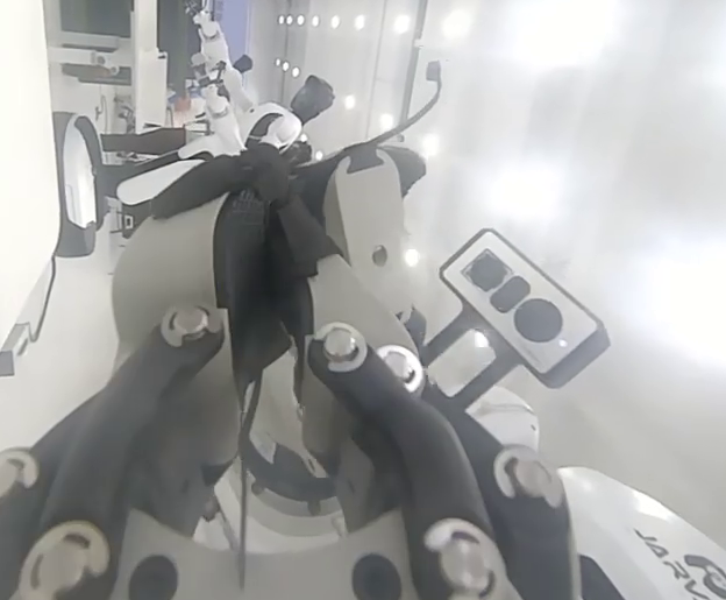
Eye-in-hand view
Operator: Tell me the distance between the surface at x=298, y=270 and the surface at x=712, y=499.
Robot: 508.7 cm
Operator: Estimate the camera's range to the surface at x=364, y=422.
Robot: 8.9 cm
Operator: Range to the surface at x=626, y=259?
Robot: 443.6 cm
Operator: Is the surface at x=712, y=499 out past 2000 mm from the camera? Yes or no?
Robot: Yes
